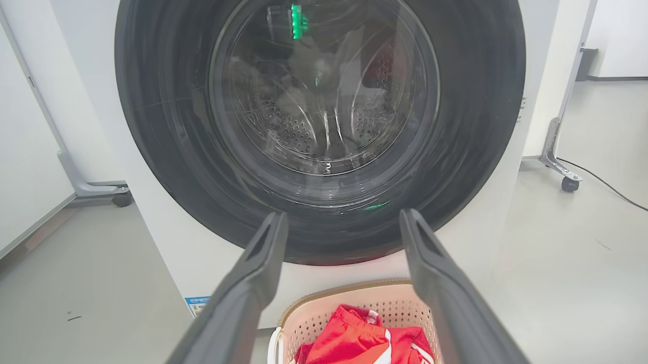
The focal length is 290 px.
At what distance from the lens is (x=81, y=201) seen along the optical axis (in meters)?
0.963

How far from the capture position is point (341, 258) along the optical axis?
405 mm

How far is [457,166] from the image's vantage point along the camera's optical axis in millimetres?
346

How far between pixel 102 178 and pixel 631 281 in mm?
1401

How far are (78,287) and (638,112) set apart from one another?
8.692 feet

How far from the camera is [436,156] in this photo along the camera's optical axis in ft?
1.152

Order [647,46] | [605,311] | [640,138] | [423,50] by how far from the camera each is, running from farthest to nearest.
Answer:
[647,46]
[640,138]
[605,311]
[423,50]

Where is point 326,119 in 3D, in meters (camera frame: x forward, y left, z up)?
(0.399, -0.004, 0.085)

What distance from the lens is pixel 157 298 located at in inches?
25.21

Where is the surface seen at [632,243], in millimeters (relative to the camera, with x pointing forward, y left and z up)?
(666, -772, -156)

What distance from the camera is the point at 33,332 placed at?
1.919 feet

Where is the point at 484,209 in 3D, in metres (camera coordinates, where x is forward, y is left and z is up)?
(0.418, -0.237, -0.042)

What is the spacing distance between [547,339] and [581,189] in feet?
2.136

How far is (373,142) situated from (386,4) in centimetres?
17.4

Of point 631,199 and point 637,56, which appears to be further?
point 637,56

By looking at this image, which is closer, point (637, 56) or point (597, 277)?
point (597, 277)

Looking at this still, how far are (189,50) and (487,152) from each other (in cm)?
34.9

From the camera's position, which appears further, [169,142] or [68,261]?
[68,261]

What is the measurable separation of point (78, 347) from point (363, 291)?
546 millimetres

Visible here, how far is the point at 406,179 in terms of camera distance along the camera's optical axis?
0.373 metres

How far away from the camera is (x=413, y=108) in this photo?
1.192 feet

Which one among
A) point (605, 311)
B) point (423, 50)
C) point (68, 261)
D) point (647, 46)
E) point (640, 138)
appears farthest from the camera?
point (647, 46)

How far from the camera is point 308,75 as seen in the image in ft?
1.197
